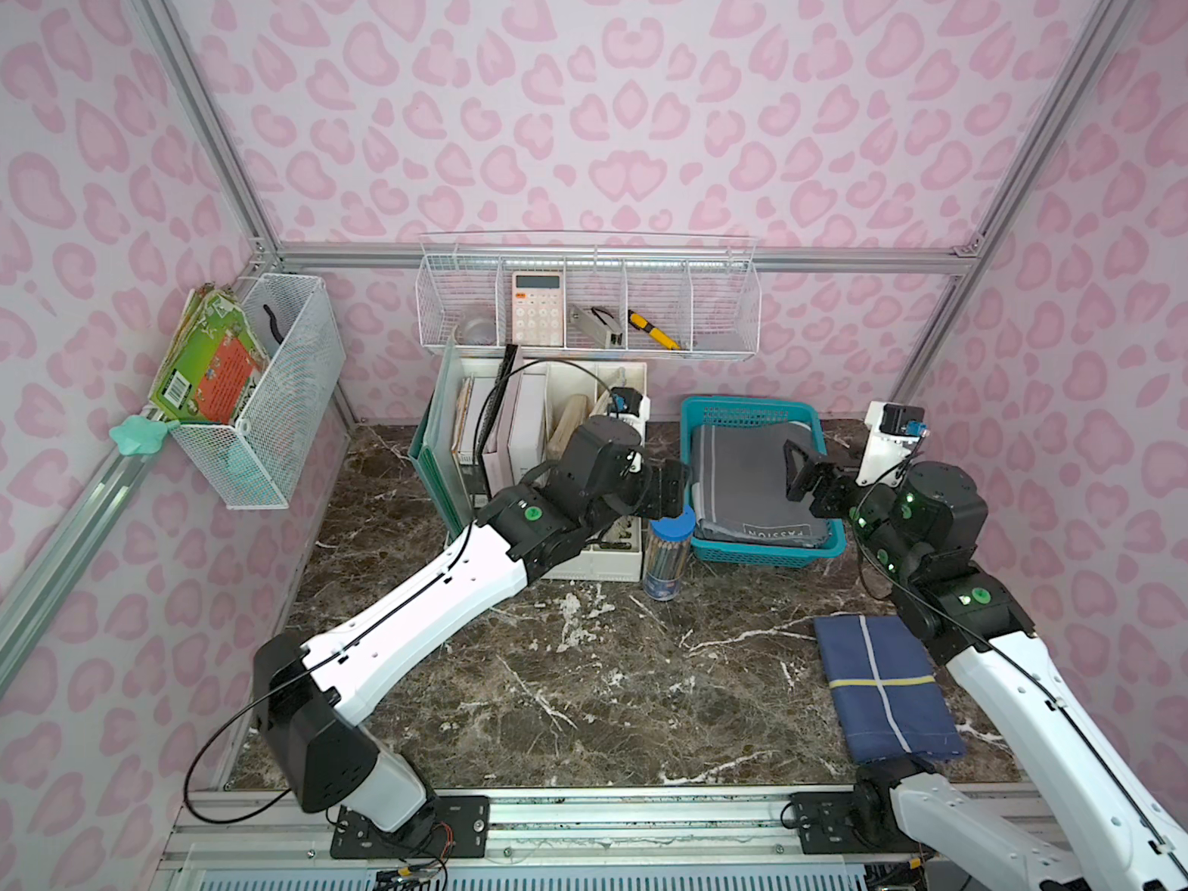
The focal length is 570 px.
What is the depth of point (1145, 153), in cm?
70.7
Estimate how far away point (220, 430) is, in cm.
69.8
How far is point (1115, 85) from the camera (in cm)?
73.8
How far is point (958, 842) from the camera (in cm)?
55.1
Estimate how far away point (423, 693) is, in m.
0.863
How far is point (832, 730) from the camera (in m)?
0.824
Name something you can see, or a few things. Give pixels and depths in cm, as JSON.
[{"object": "grey stapler", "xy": [595, 321], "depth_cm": 101.1}, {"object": "yellow utility knife", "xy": [655, 331], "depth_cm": 99.8}, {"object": "pink calculator", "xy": [537, 296], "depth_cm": 96.4}, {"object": "mint green clip", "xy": [132, 437], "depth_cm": 63.3}, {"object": "green red booklet", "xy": [215, 353], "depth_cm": 74.6}, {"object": "clear dome in shelf", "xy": [481, 331], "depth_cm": 99.9}]
